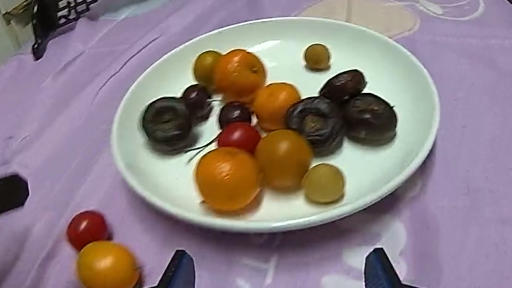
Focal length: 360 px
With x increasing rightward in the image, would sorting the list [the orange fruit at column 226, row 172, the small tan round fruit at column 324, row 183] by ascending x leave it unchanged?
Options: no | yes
yes
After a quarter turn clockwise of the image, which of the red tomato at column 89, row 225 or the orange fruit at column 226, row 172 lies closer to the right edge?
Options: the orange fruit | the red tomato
the orange fruit
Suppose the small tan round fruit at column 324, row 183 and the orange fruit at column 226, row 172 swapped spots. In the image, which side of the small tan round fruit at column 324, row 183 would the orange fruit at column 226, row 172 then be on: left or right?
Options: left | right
right
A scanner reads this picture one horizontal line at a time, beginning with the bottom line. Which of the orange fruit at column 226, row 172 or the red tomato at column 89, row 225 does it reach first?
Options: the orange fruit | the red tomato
the red tomato
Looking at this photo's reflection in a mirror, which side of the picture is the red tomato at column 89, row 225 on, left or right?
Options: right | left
right
